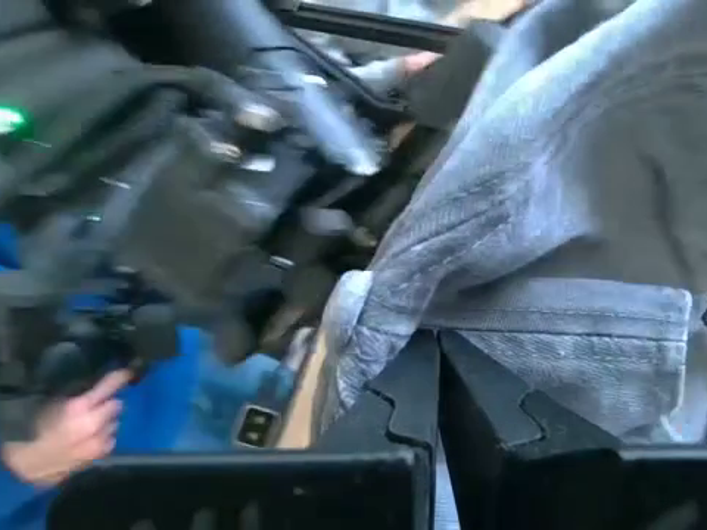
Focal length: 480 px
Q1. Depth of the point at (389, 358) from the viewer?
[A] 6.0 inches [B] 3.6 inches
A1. B

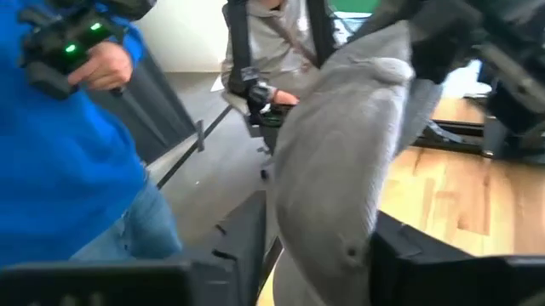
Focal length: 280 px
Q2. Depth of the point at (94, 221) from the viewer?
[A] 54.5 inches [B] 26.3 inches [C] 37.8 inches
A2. B

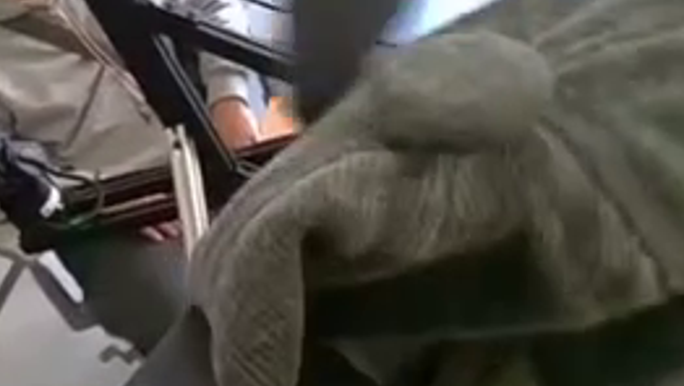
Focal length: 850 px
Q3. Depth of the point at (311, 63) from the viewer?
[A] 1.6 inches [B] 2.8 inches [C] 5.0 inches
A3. C

